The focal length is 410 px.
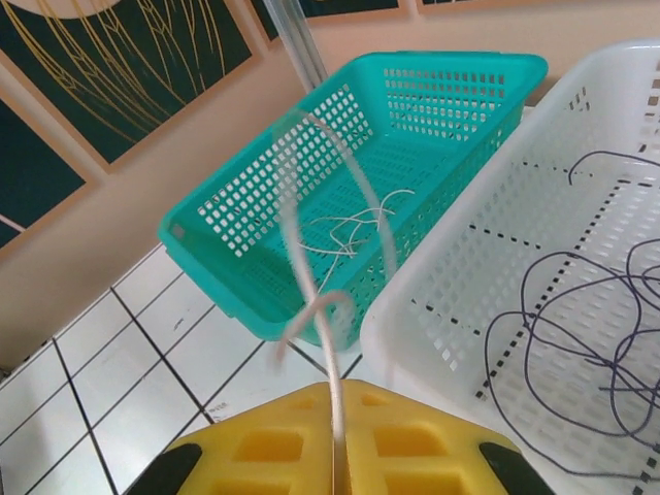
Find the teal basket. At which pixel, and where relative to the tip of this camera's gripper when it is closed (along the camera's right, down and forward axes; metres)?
[258, 196], offset (-0.088, -0.101, 0.400)

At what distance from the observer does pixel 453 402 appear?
201mm

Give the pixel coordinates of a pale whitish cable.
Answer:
(321, 326)

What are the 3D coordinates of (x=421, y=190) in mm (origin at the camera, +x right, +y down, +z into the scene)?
(70, -47, 310)

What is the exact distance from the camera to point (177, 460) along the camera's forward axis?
0.197ft

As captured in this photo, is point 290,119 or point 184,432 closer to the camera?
point 184,432

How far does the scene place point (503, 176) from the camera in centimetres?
29.6

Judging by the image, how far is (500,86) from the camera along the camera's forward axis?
1.314ft

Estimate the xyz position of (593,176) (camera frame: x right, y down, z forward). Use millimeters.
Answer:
(239, -68, 366)

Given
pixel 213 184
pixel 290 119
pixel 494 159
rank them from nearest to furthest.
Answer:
pixel 494 159 → pixel 213 184 → pixel 290 119

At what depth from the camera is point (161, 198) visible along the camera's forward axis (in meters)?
0.68

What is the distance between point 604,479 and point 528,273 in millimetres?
147

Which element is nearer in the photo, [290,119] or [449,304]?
[449,304]

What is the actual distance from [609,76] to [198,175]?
59.7cm

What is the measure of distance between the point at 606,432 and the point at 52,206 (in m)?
0.69

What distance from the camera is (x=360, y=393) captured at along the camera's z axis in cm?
8.1

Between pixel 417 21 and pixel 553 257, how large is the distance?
40.1 centimetres

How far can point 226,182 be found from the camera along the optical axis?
1.534 feet

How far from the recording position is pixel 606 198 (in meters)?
0.36

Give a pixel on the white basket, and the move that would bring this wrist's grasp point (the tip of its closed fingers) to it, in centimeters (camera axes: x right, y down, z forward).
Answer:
(464,268), offset (9.4, -2.2, 19.8)
